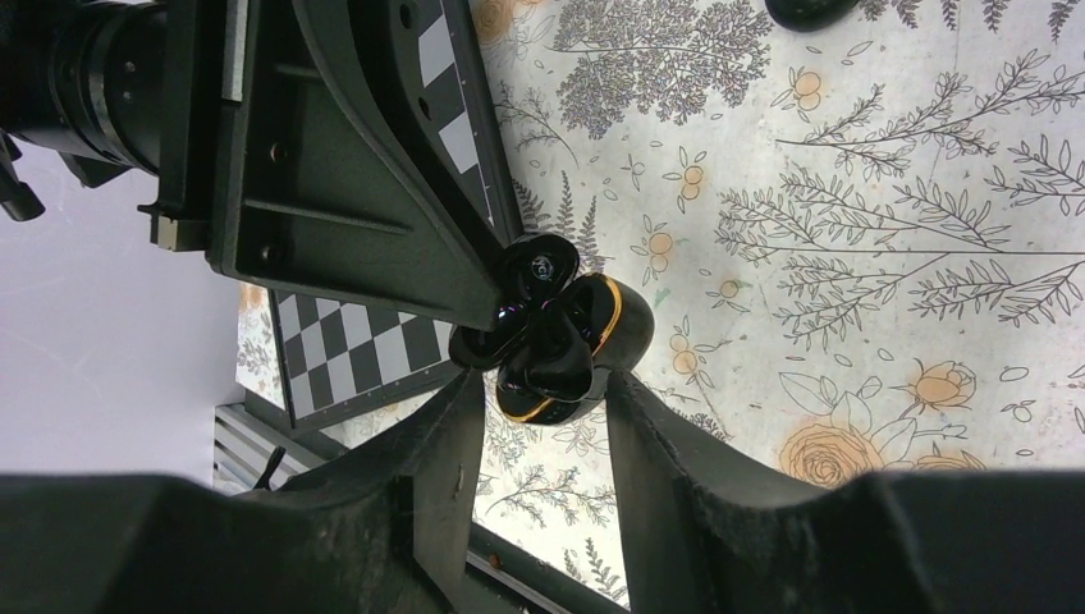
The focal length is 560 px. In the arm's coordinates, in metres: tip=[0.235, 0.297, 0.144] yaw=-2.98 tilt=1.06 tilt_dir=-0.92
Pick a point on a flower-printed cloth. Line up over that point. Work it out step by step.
Flower-printed cloth: at (819, 182)
Going straight down, the gripper lands at: (550, 380)
Error right in the picture ≈ 0.033 m
Error up in the picture ≈ 0.074 m
Picture right, in the arm's axes = (cos(yaw), sin(yaw)) = (cos(-2.98), sin(-2.98)) = (-0.987, -0.161)
Picture up, in the arm's axes = (-sin(yaw), cos(yaw)) = (0.161, -0.987)
Move = error right × picture right + error up × picture up = 0.033 × (-0.987, -0.161) + 0.074 × (0.161, -0.987) = (-0.021, -0.078) m
Goal = tip + move = (0.235, 0.297) + (-0.021, -0.078) = (0.214, 0.219) m
Length of the move = √((-0.021)² + (-0.078)²) = 0.081 m
Lined up already (within 0.02 m)? 0.081 ≥ 0.02, so no
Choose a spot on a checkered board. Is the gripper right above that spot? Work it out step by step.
Checkered board: at (364, 354)
Going straight down, the gripper lands at: (550, 380)
Error right in the picture ≈ -0.282 m
Error up in the picture ≈ -0.011 m (as if seen from straight overhead; perspective puts the point's pixel above the landing spot)
Picture right, in the arm's axes = (cos(yaw), sin(yaw)) = (cos(-2.98), sin(-2.98)) = (-0.987, -0.161)
Picture up, in the arm's axes = (-sin(yaw), cos(yaw)) = (0.161, -0.987)
Move = error right × picture right + error up × picture up = -0.282 × (-0.987, -0.161) + (-0.011) × (0.161, -0.987) = (0.277, 0.056) m
Goal = tip + move = (0.235, 0.297) + (0.277, 0.056) = (0.512, 0.353) m
Length of the move = √(0.277² + 0.056²) = 0.283 m
Lined up (within 0.02 m)? 0.283 ≥ 0.02, so no
